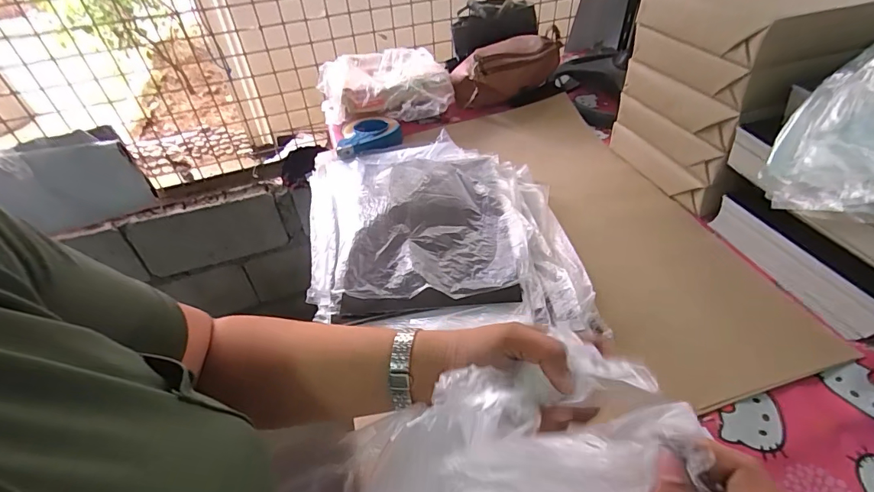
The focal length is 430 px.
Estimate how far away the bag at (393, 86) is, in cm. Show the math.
Opposite edges: (317, 88), (450, 80)
Real size: about 33.6 cm
Size in the image = sqrt((450 - 317)^2 + (88 - 80)^2) = 133 px
Depth = focal length * real size / size in the image = 430 * 33.6 / 133 = 108.6 cm
